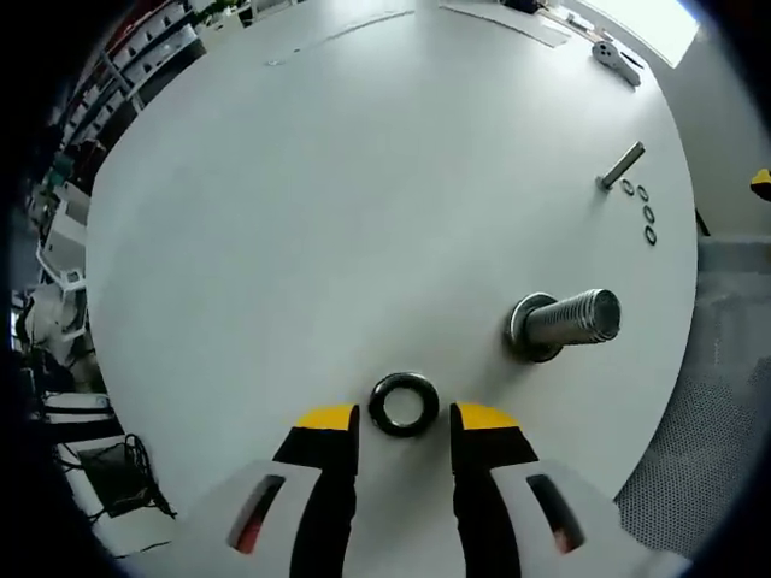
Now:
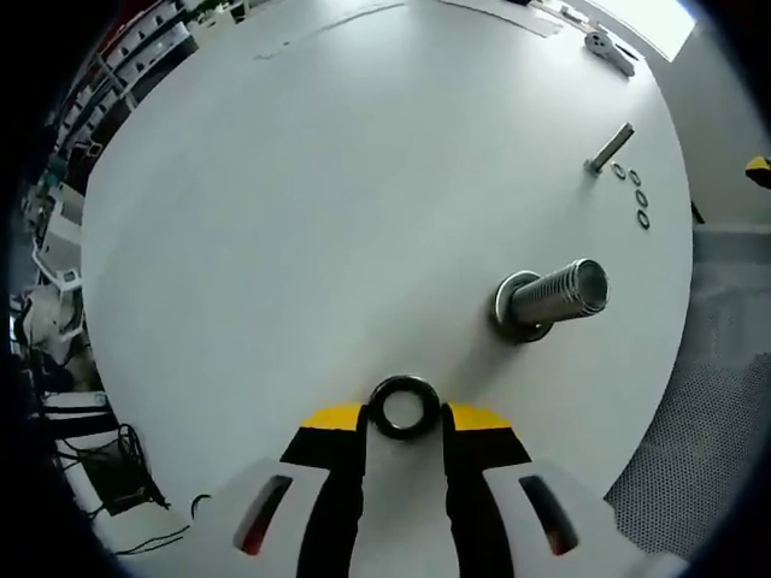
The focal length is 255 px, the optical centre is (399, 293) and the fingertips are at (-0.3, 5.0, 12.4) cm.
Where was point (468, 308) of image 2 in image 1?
[479, 325]
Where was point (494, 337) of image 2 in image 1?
[506, 355]
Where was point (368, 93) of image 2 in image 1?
[378, 103]
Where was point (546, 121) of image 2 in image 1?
[556, 134]
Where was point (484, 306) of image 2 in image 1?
[499, 326]
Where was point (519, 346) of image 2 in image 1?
[529, 365]
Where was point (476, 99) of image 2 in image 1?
[487, 111]
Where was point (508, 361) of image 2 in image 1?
[518, 379]
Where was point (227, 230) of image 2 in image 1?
[235, 239]
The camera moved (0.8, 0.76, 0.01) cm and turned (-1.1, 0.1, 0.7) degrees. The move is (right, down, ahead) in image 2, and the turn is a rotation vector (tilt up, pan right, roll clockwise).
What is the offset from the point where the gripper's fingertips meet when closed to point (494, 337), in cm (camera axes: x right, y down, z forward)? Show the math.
Match in image 1: (506, 355)
Lens distortion: too large to triangulate
Estimated depth ≈ 13.2 cm
Right of the camera ≈ 5.2 cm
Down from the camera ≈ 2.4 cm
From the fingertips = (right, down, depth) - fingertips = (5.2, 2.4, 13.2) - (-0.3, 5.0, 12.4) = (5.5, -2.6, 0.8) cm
Would the fingertips close on that exact spot? no
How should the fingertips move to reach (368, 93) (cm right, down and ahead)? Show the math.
Match in image 1: (378, 103)
Lens distortion: too large to triangulate
Estimated depth ≈ 16.9 cm
Right of the camera ≈ -2.8 cm
Down from the camera ≈ -17.3 cm
From the fingertips = (right, down, depth) - fingertips = (-2.8, -17.3, 16.9) - (-0.3, 5.0, 12.4) = (-2.5, -22.3, 4.5) cm
Would the fingertips close on that exact spot? no
